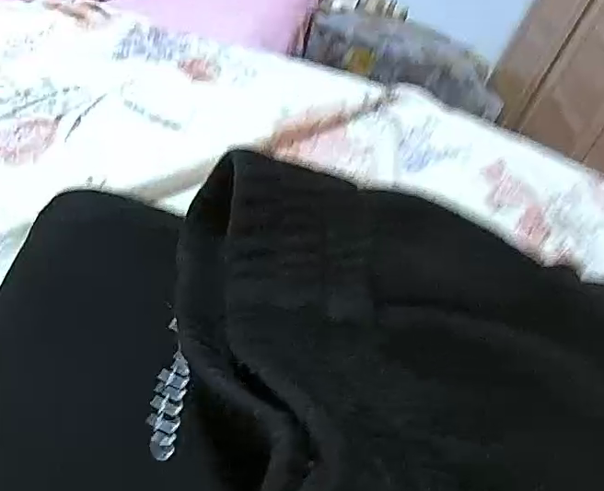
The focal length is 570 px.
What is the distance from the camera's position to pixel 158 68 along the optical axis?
0.443m

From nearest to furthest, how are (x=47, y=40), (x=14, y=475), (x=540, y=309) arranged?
(x=14, y=475) → (x=540, y=309) → (x=47, y=40)

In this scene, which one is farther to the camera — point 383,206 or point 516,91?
point 516,91

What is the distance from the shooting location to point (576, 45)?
127.5cm

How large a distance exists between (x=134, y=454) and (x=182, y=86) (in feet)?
1.088

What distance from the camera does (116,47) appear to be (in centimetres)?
46.2

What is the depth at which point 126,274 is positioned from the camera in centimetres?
21.2

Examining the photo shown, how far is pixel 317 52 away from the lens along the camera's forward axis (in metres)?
1.465

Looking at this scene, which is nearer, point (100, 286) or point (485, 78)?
point (100, 286)

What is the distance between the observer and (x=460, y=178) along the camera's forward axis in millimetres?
441

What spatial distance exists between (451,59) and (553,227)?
4.179ft

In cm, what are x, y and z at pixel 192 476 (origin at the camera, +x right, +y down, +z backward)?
(-3.3, 6.4, -15.2)

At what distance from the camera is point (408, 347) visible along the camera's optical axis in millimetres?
173

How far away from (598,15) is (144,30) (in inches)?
46.11

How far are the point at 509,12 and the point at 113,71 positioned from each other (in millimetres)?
1631

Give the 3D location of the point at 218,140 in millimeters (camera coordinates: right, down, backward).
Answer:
(-57, -72, -378)

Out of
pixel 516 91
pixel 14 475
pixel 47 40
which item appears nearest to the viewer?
pixel 14 475

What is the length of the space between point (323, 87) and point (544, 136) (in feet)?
3.325

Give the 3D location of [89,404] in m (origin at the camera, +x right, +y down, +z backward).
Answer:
(-0.070, 0.047, -0.169)

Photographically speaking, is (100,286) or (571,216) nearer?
(100,286)

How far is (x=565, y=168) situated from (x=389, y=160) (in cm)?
23.3

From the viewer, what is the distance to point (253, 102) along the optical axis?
0.434m

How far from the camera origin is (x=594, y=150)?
1.079 m
